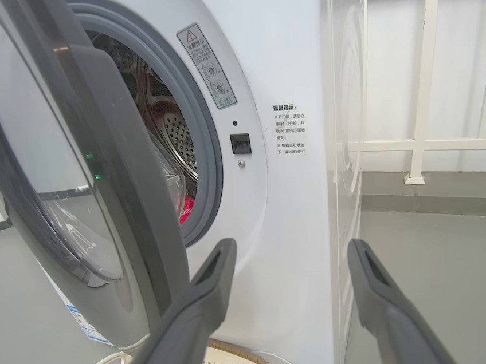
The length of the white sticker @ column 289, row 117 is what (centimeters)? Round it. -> About 5 centimeters.
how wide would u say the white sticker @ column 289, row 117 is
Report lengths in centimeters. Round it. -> It measures about 3 centimeters.
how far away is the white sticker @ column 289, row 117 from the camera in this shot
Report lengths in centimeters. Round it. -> The white sticker @ column 289, row 117 sits about 27 centimeters away.
